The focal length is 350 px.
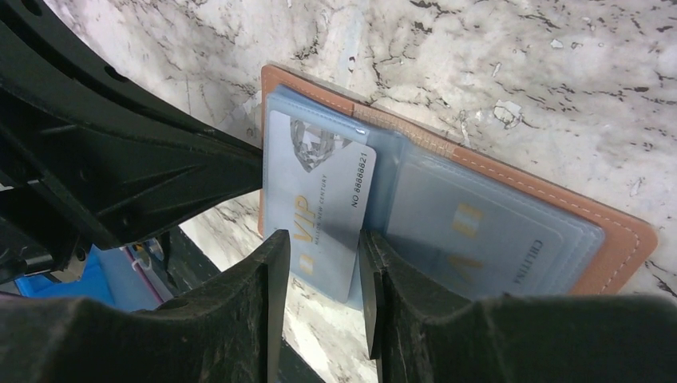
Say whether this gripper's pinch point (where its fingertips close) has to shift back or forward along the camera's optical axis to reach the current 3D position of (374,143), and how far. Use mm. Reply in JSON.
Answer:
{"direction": "back", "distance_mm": 19}

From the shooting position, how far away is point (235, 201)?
0.23 meters

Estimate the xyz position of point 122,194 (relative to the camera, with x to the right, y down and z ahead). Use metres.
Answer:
(-0.095, 0.000, 0.149)

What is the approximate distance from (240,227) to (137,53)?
15.1cm

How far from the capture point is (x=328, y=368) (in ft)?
0.76

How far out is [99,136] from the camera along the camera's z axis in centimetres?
13.2

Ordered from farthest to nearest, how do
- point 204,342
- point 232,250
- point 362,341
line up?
point 232,250 > point 362,341 > point 204,342

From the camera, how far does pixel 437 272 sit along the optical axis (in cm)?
12.9

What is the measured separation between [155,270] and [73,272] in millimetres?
305

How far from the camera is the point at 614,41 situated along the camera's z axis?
8.3 centimetres

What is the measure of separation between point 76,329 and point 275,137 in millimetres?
131

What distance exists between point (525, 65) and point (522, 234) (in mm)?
50

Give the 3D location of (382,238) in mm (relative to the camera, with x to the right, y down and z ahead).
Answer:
(15, 17, 129)

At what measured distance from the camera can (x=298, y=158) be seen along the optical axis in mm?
153

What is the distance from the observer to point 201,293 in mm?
80

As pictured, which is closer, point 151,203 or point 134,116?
point 134,116

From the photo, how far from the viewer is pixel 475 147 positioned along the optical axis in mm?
114

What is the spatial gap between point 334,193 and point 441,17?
0.08 metres

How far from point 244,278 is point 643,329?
0.259ft

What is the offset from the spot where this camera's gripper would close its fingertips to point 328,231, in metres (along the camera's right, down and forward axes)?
(0.001, -0.001, 0.009)

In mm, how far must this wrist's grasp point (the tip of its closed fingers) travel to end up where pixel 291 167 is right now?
35

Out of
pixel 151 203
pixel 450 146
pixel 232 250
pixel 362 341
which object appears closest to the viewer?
pixel 450 146

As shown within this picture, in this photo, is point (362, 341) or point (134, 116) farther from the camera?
point (362, 341)

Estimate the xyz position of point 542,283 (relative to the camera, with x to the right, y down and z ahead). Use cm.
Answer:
(6.4, 2.9, 10.9)

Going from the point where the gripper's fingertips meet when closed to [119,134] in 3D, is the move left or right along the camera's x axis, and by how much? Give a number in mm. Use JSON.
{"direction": "left", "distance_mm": 76}

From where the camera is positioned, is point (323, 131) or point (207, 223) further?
point (207, 223)

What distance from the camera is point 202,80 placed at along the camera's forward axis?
0.682 feet
